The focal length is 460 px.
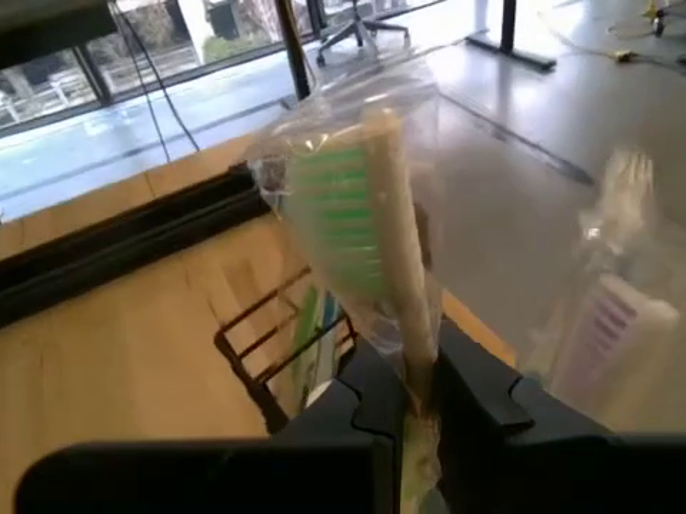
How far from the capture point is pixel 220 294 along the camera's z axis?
15.47 inches

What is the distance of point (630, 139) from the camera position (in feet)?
6.443

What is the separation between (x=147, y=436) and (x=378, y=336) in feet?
0.895

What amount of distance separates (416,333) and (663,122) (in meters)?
2.511

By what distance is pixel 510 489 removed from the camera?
0.054 meters

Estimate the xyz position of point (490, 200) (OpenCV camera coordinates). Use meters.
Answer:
(0.596, -0.227, 1.825)

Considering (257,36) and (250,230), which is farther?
(257,36)

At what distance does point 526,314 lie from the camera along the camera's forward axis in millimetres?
1363

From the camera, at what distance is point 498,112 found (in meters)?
2.370

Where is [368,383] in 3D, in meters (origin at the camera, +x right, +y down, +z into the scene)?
(0.004, 0.020, 0.073)

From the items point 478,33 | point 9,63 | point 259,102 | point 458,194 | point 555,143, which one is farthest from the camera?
point 478,33

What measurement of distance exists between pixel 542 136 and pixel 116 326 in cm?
215.3

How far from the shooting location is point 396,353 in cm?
8.3

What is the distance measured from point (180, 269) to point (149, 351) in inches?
3.62

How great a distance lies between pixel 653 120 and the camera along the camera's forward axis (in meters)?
2.046

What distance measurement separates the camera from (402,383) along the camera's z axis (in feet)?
0.249

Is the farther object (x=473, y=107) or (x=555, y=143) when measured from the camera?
(x=473, y=107)
